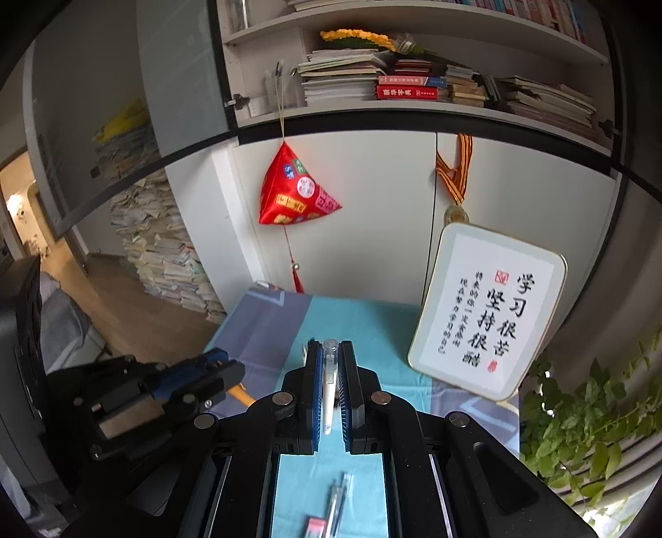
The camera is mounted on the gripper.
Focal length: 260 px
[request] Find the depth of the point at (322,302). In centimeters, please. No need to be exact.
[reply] I'd say 54 cm.
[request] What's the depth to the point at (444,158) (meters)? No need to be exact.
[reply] Close to 0.46 m.
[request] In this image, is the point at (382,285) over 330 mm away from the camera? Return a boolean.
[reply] True
